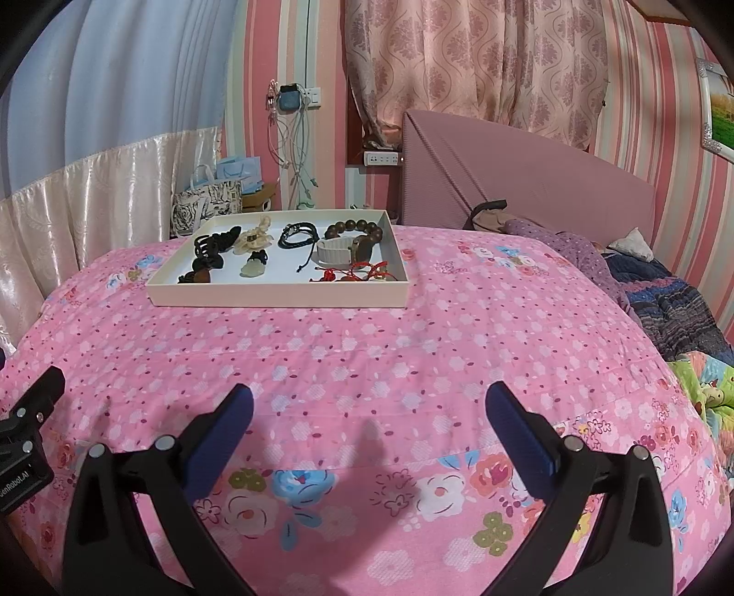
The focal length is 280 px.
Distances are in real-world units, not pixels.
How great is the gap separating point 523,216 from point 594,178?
0.604m

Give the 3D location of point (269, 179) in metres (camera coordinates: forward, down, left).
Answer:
(1.100, -0.531, 0.429)

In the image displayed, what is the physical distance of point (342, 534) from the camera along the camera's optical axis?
4.88 inches

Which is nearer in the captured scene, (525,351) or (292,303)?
(525,351)

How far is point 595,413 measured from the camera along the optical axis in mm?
181

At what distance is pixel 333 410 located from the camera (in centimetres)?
20.2

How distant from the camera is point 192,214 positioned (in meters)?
0.732

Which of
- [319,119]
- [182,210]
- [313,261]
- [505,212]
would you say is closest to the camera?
[313,261]

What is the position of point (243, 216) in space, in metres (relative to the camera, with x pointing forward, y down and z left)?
(0.462, -0.153, 0.225)

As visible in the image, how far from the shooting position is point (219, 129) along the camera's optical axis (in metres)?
0.927

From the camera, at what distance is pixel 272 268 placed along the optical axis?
372 millimetres

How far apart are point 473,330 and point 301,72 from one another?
1.173 m

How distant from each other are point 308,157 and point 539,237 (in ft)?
3.161

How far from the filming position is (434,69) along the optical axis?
0.861m

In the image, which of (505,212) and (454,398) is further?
(505,212)

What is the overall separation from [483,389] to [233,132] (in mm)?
1280

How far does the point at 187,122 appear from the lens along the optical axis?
66.6 centimetres

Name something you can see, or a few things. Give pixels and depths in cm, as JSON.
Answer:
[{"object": "headboard", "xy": [528, 184], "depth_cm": 107.8}]
